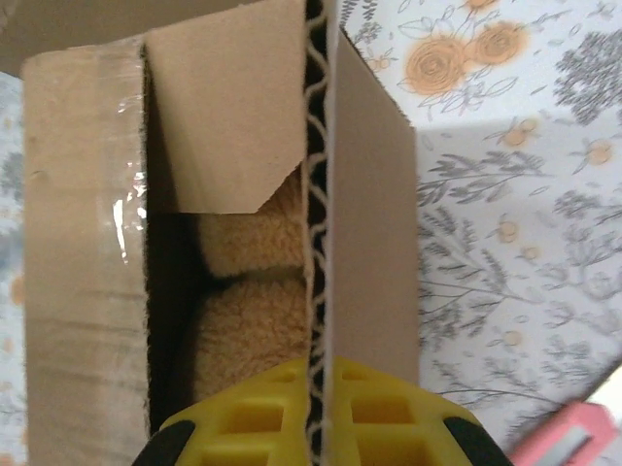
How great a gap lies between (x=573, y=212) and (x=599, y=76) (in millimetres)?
86

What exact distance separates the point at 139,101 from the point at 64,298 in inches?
3.22

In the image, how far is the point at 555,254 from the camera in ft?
0.76

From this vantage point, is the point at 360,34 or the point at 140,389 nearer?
the point at 140,389

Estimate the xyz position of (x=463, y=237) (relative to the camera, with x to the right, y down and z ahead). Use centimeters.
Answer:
(10.0, 0.3, 25.5)

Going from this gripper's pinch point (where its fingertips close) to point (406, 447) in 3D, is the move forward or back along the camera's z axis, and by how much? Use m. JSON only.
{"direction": "back", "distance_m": 0.034}

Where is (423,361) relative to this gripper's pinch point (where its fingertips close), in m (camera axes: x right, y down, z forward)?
(0.073, 0.052, 0.164)

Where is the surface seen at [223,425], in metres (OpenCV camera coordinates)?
(-0.016, 0.033, 0.064)

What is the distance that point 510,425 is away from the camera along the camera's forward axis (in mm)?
232

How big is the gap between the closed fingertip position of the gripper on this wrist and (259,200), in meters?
0.07

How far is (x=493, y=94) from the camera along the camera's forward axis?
0.26 metres

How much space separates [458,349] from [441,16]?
238 mm

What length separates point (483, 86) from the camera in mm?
259

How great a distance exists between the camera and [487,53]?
0.26 meters

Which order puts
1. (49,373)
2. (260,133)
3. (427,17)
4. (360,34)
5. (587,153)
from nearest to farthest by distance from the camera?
(260,133)
(49,373)
(587,153)
(427,17)
(360,34)

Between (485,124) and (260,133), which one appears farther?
(485,124)

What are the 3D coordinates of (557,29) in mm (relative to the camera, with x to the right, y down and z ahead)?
(159, -132, 244)

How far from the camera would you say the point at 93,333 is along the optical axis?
141 millimetres

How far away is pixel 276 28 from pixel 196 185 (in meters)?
0.06

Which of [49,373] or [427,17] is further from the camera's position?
[427,17]

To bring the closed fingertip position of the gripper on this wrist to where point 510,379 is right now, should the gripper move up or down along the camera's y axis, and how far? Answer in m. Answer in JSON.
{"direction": "down", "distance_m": 0.056}

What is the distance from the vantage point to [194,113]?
13.3cm

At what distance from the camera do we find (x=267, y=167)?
0.425 ft

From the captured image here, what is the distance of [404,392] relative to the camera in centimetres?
7.2

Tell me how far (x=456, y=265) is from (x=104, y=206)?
8.31 inches

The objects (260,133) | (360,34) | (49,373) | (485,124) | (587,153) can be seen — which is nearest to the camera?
(260,133)

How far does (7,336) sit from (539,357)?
0.55m
